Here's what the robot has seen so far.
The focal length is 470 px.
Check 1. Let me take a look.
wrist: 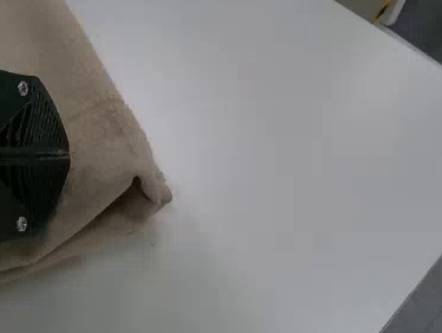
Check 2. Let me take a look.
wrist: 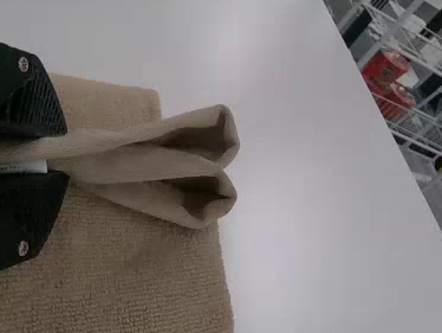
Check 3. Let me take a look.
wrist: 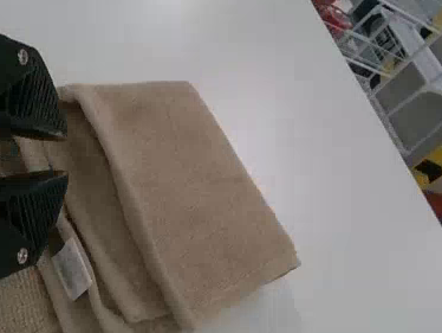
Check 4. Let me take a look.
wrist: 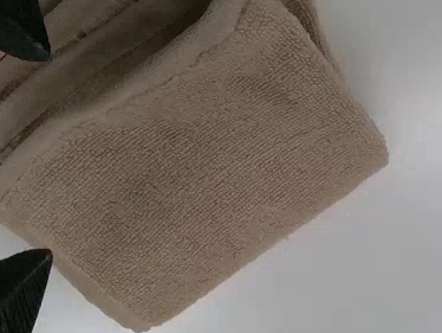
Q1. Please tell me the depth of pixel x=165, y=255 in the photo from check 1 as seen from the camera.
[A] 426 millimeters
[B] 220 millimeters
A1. B

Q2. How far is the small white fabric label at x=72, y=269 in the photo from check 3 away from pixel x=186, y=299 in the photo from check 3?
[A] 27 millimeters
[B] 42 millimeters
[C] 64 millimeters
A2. C

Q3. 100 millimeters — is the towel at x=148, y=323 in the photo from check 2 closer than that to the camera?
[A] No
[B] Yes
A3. A

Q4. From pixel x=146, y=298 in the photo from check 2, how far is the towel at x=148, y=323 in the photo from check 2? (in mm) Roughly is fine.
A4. 13 millimeters.

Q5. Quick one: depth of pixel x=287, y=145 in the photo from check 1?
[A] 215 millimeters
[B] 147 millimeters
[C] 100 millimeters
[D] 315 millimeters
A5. D

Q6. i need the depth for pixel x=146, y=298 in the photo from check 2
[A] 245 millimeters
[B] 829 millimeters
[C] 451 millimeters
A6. A

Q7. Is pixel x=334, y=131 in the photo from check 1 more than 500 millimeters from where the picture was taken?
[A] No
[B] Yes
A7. A

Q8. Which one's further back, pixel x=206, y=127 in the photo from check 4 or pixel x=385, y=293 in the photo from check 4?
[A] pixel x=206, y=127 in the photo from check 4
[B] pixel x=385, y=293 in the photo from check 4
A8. B

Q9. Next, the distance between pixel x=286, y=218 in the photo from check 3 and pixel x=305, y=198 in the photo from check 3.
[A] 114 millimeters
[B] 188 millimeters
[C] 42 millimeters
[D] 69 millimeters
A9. C

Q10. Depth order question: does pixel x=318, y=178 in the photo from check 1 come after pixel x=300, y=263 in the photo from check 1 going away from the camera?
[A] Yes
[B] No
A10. A

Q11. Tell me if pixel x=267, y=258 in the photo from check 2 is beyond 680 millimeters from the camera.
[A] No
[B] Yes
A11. A

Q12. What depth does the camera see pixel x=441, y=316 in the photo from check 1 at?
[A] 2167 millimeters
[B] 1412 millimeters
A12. B

